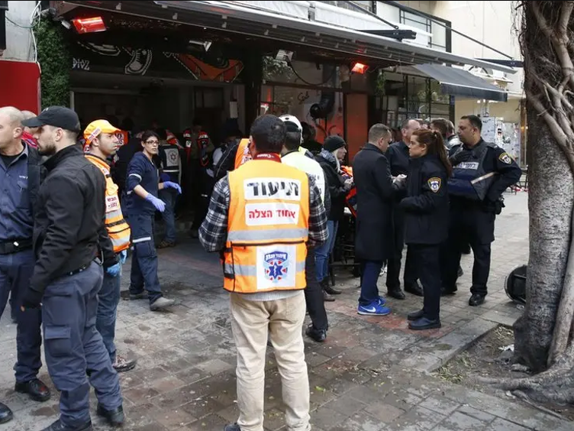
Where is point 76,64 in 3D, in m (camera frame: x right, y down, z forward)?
(-3.00, -2.15, 7.75)

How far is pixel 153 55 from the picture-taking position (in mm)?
8529

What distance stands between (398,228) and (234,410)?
362cm

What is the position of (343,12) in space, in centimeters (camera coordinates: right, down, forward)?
(111, -396, 1082)

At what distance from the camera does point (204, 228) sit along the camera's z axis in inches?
124

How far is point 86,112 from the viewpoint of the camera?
12291 millimetres

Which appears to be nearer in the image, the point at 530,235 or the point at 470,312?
the point at 530,235

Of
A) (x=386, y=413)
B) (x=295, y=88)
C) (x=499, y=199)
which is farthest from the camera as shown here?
(x=295, y=88)

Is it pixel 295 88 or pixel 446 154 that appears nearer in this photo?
pixel 446 154

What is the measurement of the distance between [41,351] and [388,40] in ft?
19.5

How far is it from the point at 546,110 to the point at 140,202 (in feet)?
12.3

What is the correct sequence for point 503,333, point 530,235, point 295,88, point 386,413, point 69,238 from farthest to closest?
point 295,88
point 503,333
point 530,235
point 386,413
point 69,238

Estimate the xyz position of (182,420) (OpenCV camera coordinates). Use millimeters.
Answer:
(-671, 1309, 3495)

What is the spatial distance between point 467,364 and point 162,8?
4.55 m

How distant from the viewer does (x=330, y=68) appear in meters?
11.6

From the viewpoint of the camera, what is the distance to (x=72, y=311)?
10.3 ft

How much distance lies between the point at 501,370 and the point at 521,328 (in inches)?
14.3

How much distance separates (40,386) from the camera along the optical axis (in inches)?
148

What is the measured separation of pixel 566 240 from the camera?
4.10 meters

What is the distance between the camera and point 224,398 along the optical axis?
150 inches

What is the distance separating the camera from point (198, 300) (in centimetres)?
609

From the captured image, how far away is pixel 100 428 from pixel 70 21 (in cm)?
564

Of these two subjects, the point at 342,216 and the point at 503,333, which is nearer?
the point at 503,333
